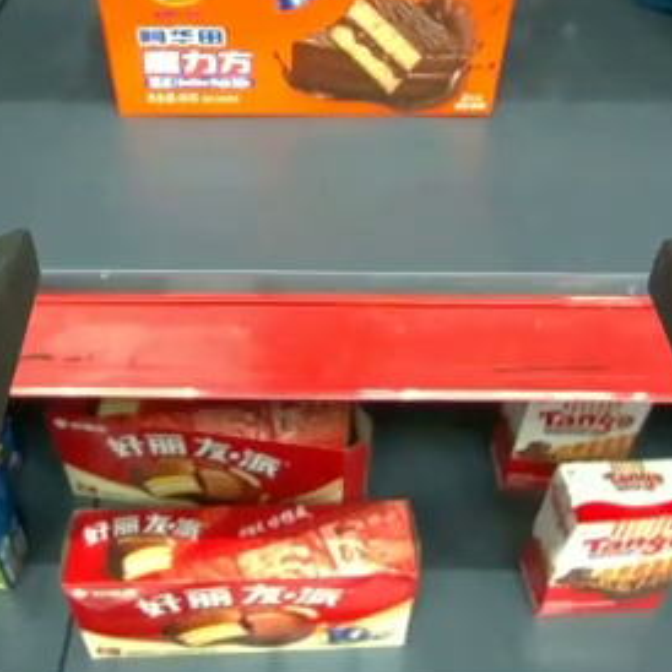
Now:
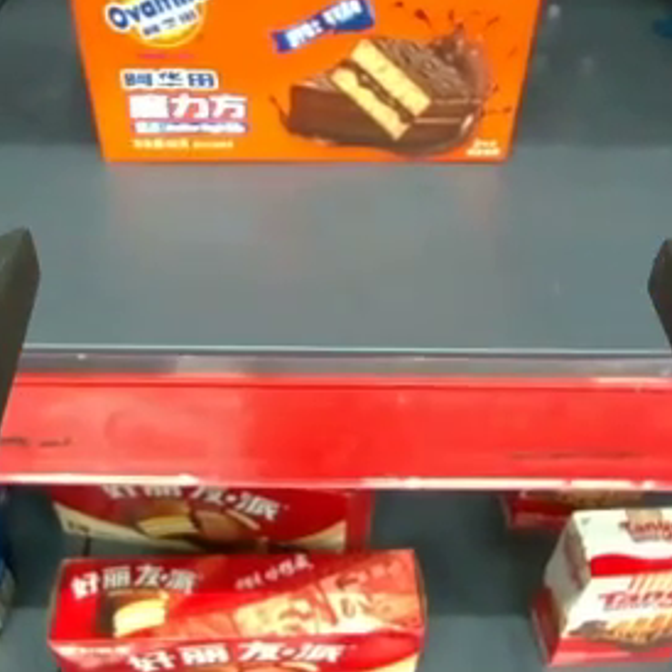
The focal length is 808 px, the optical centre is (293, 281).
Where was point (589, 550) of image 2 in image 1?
[575, 498]
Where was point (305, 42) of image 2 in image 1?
[306, 1]
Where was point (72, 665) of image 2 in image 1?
[84, 609]
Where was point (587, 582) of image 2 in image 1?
[573, 528]
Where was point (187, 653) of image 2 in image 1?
[193, 596]
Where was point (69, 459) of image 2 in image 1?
[90, 374]
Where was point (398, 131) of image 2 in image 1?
[391, 85]
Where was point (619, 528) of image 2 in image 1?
[603, 478]
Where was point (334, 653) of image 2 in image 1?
[333, 597]
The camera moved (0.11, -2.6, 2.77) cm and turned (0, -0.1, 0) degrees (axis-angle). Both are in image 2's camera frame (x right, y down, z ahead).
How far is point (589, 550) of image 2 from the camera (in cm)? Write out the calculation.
Same point in image 1: (575, 498)
Lens distortion: small
Corrected for the turn = (575, 498) rotated by (0, 0.1, 0) degrees = (577, 498)
Shift in y = 498 - 550 = -52 px
Pixels from centre = 498 - 281 = 217 px
Depth = (focal length · move down - pixels from centre · move ahead) / shift = (808 · (-2.6) - 217 · 2.77) / (-52) = (-2100.8 - 601.09) / (-52) = -2701.89 / (-52) = 52.0 cm
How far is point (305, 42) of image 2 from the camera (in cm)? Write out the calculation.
Same point in image 1: (306, 1)
Lens distortion: small
Corrected for the turn = (306, 1) rotated by (0, 0.1, 0) degrees = (307, 1)
Shift in y = 1 - 42 = -41 px
Pixels from centre = 1 - 281 = -280 px
Depth = (focal length · move down - pixels from centre · move ahead) / shift = (808 · (-2.6) - (-280) · 2.77) / (-41) = (-2100.8 - (-775.6)) / (-41) = -1325.2 / (-41) = 32.3 cm
